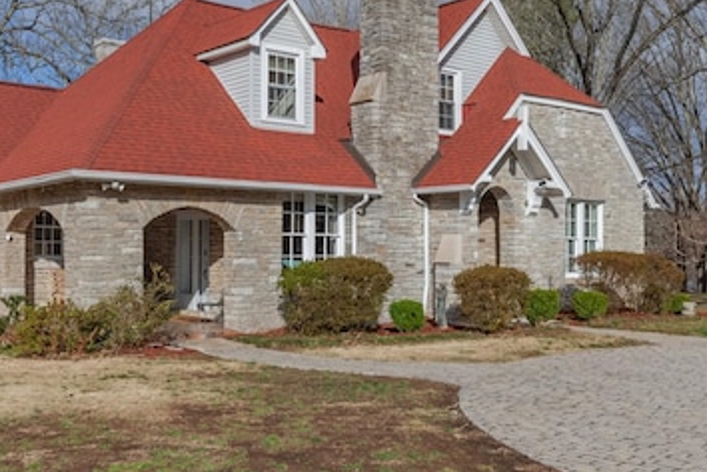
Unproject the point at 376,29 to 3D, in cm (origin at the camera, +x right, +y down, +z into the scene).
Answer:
(50, -460, 1906)

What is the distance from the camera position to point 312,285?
1648 cm

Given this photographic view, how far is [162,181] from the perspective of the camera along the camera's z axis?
14959 millimetres

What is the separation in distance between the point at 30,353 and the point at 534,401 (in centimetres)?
810

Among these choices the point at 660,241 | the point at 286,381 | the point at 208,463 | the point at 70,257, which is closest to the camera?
the point at 208,463

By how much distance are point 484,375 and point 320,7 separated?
28990mm

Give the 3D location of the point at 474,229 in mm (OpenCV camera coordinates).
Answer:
(2612, -171, 19219)

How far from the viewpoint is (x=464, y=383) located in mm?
11585

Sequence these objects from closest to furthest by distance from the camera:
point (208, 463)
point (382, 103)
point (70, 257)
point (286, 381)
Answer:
point (208, 463), point (286, 381), point (70, 257), point (382, 103)

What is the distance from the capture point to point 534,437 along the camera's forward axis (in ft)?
27.9

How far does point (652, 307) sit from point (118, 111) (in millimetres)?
13999

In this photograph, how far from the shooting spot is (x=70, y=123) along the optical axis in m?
17.5

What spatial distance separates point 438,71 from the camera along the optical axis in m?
20.2

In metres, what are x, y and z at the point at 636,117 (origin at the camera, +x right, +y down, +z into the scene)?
(13.01, -5.56, 41.18)

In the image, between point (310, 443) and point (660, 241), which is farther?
point (660, 241)

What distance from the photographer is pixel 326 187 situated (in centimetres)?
1754

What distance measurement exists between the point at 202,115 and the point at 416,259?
18.8ft

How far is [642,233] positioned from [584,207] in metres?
2.65

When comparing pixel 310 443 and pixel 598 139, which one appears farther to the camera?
pixel 598 139

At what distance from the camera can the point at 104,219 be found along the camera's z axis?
1464 centimetres

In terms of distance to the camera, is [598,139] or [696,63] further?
[696,63]

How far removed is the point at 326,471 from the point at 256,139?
11.5m

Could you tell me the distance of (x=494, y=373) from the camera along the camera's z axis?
12.5m
